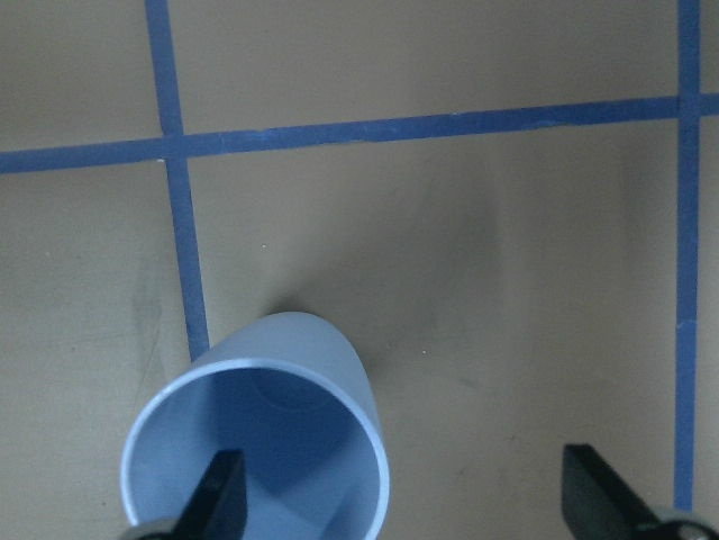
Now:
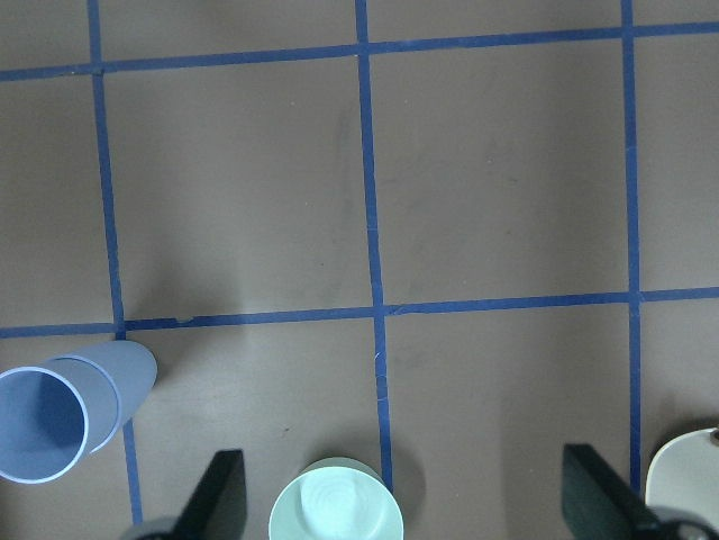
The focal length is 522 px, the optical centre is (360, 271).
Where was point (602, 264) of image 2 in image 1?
hidden
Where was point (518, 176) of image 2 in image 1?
[478, 377]
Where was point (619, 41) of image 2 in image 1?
[675, 123]
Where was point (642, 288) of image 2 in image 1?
out of view
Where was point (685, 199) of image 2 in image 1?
out of view
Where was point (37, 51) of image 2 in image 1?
out of view
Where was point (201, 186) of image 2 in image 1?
out of view
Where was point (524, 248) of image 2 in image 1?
[489, 497]
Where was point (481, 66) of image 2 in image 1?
[405, 179]
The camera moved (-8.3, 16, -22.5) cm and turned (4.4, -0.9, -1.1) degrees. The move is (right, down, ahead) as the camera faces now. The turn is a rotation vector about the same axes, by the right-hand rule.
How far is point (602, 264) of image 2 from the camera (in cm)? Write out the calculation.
Match in image 1: hidden, so can't triangulate
Depth by eye ≈ 48.3 cm
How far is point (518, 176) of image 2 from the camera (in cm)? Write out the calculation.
Match in image 1: (478, 377)
Lens distortion: small
Without the rotation = (478, 377) rotated by (-4.4, 0.9, 1.1) degrees = (486, 422)
Disparity in y = 422 - 176 = 246 px
Pixels from centre = 422 - 271 = 151 px
Depth = (focal length * move down - pixels from centre * move ahead) / disparity = (522 * 16 - 151 * (-22.5)) / 246 = (8352 - (-3397.5)) / 246 = 11749.5 / 246 = 47.8 cm
